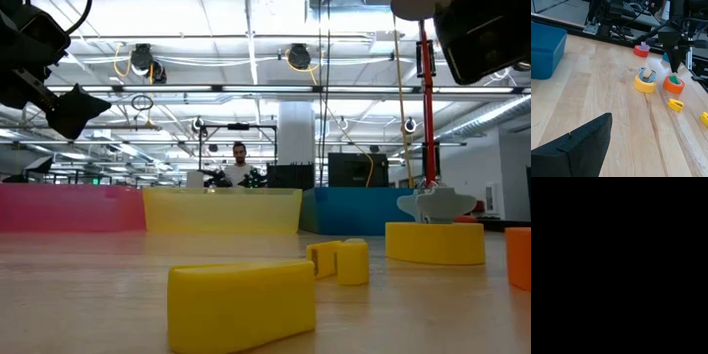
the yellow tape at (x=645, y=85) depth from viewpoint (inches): 16.2
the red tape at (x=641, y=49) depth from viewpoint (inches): 25.5
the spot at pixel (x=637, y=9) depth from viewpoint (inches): 51.1
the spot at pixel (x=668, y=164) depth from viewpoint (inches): 9.9
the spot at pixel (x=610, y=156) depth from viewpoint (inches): 9.9
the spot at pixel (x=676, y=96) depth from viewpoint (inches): 17.1
